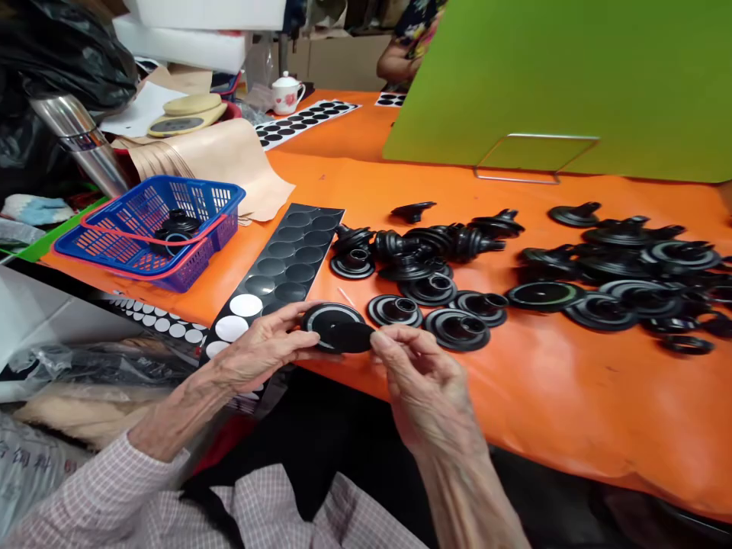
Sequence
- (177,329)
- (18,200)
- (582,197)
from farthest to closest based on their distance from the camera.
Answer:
(582,197) > (177,329) > (18,200)

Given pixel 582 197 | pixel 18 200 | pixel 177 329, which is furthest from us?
pixel 582 197

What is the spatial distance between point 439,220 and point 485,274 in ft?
0.481

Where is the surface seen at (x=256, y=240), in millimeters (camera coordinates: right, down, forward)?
(-175, -80, 376)

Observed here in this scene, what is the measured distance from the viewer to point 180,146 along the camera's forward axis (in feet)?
1.001

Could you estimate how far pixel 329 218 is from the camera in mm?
434

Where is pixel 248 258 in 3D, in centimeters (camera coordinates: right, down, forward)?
(-17.6, -3.5, 34.5)

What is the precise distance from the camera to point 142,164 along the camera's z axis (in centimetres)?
27.6

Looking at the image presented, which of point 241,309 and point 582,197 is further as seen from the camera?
point 582,197

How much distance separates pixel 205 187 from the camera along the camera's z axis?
31.2cm

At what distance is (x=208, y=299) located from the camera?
28.2cm

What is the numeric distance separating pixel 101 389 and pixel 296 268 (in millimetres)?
691

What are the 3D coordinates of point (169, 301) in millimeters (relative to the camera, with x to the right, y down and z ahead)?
(-263, 52, 264)

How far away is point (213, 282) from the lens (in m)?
0.301

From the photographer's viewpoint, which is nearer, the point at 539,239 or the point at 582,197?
the point at 539,239

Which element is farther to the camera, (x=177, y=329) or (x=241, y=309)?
(x=177, y=329)

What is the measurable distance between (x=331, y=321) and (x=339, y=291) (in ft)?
0.341

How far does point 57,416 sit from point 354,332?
2.817ft

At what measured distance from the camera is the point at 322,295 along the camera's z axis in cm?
34.4

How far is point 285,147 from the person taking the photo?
1.947ft

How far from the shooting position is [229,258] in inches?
13.20

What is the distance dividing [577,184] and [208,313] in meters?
0.755

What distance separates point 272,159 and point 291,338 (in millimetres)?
591
